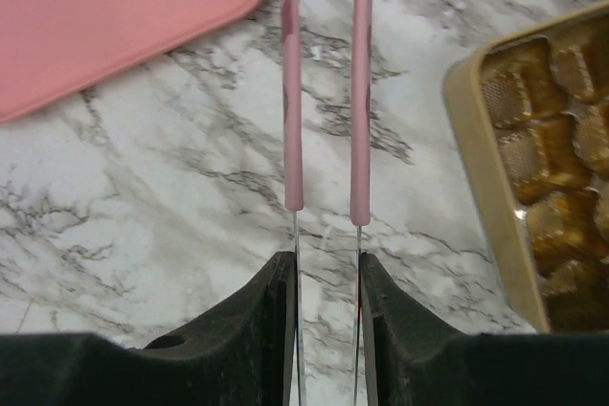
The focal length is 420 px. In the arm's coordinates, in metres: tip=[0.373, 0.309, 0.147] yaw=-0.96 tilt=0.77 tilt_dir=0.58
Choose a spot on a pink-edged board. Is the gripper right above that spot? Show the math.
Pink-edged board: pixel (37, 33)
Where the gripper would land: (329, 216)
Gap right in the picture ≈ -0.179 m
Gap up in the picture ≈ 0.116 m
Picture right, in the arm's axes = (cos(yaw), sin(yaw)) = (cos(-0.96), sin(-0.96)) = (0.574, -0.819)
Picture up, in the arm's axes = (-sin(yaw), cos(yaw)) = (0.819, 0.574)
Move = gap right · picture right + gap up · picture up = -0.179 · (0.574, -0.819) + 0.116 · (0.819, 0.574) = (-0.008, 0.213) m
Goal = tip + move = (0.373, 0.309) + (-0.008, 0.213) = (0.365, 0.522) m
Length of the move = √((-0.008)² + 0.213²) = 0.213 m
Lined up (within 0.02 m)? 0.213 ≥ 0.02, so no
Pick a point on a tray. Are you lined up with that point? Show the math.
Tray: pixel (598, 129)
Where the gripper would land: (329, 216)
Gap right in the picture ≈ 0.161 m
Gap up in the picture ≈ 0.054 m
Picture right, in the arm's axes = (cos(yaw), sin(yaw)) = (cos(-0.96), sin(-0.96)) = (0.574, -0.819)
Picture up, in the arm's axes = (-sin(yaw), cos(yaw)) = (0.819, 0.574)
Move = gap right · picture right + gap up · picture up = 0.161 · (0.574, -0.819) + 0.054 · (0.819, 0.574) = (0.137, -0.101) m
Goal = tip + move = (0.373, 0.309) + (0.137, -0.101) = (0.510, 0.208) m
Length of the move = √(0.137² + (-0.101)²) = 0.170 m
Lined up (within 0.02 m)? 0.170 ≥ 0.02, so no
